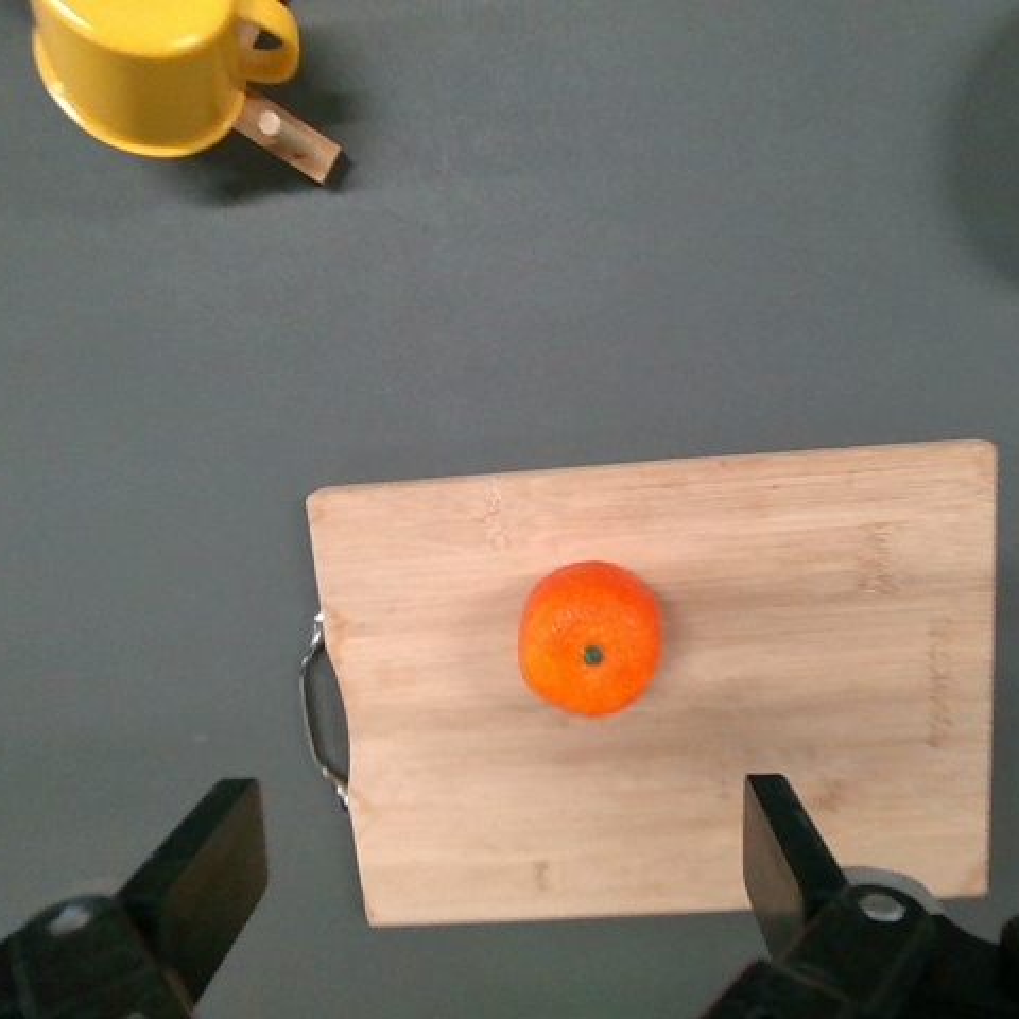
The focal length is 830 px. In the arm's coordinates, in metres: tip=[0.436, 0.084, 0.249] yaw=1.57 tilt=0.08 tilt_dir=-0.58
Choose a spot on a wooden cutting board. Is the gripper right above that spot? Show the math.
Wooden cutting board: pixel (763, 703)
Spot straight below the gripper: (555, 588)
Error right in the picture ≈ 0.100 m
Error up in the picture ≈ -0.071 m
Picture right, in the arm's axes = (cos(yaw), sin(yaw)) = (cos(1.57), sin(1.57)) = (0.001, 1.000)
Picture up, in the arm's axes = (-sin(yaw), cos(yaw)) = (-1.000, 0.001)
Move = error right × picture right + error up × picture up = 0.100 × (0.001, 1.000) + (-0.071) × (-1.000, 0.001) = (0.071, 0.100) m
Goal = tip + move = (0.436, 0.084) + (0.071, 0.100) = (0.507, 0.184) m
Distance to move = √(0.071² + 0.100²) = 0.123 m
Lined up (within 0.02 m)? 0.123 ≥ 0.02, so no
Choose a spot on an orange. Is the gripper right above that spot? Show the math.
Orange: pixel (593, 637)
Spot straight below the gripper: (555, 588)
Error right in the picture ≈ 0.016 m
Error up in the picture ≈ -0.018 m
Picture right, in the arm's axes = (cos(yaw), sin(yaw)) = (cos(1.57), sin(1.57)) = (0.001, 1.000)
Picture up, in the arm's axes = (-sin(yaw), cos(yaw)) = (-1.000, 0.001)
Move = error right × picture right + error up × picture up = 0.016 × (0.001, 1.000) + (-0.018) × (-1.000, 0.001) = (0.018, 0.016) m
Goal = tip + move = (0.436, 0.084) + (0.018, 0.016) = (0.454, 0.100) m
Distance to move = √(0.018² + 0.016²) = 0.024 m
Lined up (within 0.02 m)? 0.024 ≥ 0.02, so no
